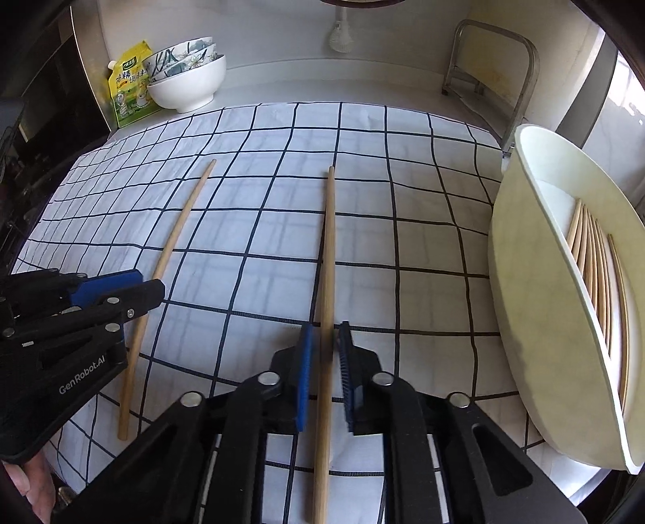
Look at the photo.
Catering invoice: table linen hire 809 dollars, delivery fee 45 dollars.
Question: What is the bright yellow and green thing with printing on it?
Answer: It looks like a packaged product in a plastic pouch.

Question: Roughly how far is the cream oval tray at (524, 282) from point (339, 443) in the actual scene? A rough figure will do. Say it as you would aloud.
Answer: twelve centimetres

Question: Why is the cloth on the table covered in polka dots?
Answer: It isn't polka-dotted; the cloth is white with a grid of dark lines.

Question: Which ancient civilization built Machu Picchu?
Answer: The Inca

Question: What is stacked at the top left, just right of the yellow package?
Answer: A stack of bowls

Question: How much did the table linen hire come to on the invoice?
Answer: The table linen hire came to 809 dollars.

